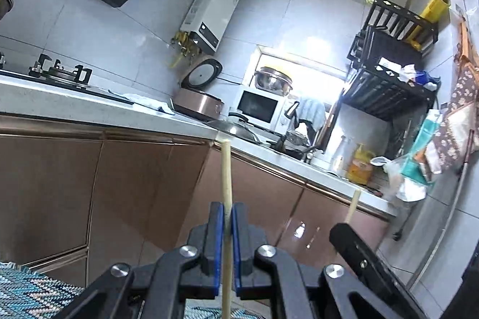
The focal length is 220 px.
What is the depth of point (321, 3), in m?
1.36
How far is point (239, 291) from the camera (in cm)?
6.2
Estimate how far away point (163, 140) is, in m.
0.66
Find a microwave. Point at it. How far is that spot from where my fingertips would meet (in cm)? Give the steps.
Where the fingertips would meet: at (227, 207), depth ≈ 13.1 cm
Microwave: at (263, 108), depth ≈ 145.3 cm
Ahead = object depth - fingertip depth = 145.3 - 13.1 = 132.2 cm
Right of the fingertips ≈ 24.1 cm
Down from the fingertips ≈ -31.4 cm
Distance = √(ahead² + right² + down²) = √(132.2² + 24.1² + (-31.4)²) = 138.0 cm
